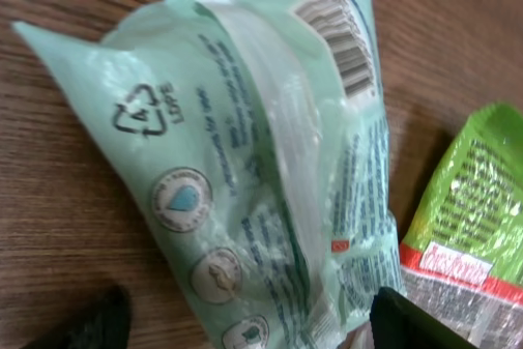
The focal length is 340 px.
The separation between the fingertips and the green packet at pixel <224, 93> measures 61 millimeters.
